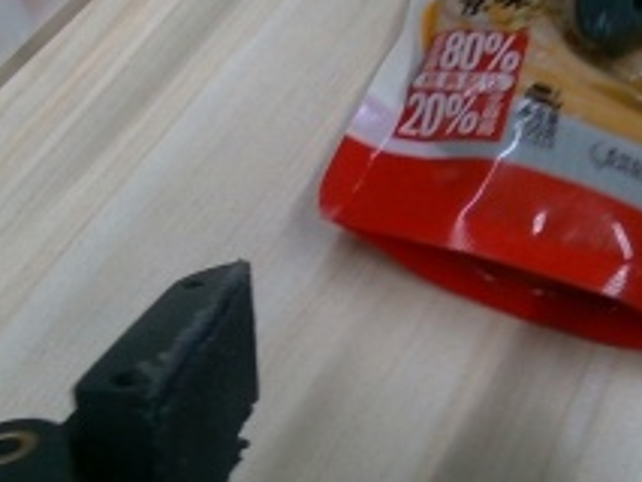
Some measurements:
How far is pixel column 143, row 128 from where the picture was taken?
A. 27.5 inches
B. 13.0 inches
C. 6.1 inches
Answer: C
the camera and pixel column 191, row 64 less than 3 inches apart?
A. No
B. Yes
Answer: A
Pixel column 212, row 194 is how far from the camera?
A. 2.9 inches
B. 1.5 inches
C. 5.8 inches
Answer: C
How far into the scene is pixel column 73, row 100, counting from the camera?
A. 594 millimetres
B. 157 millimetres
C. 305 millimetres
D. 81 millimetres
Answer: B
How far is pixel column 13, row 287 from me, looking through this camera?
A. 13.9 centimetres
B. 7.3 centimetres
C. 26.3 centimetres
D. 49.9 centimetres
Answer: A
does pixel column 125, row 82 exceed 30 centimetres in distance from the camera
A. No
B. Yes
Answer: A
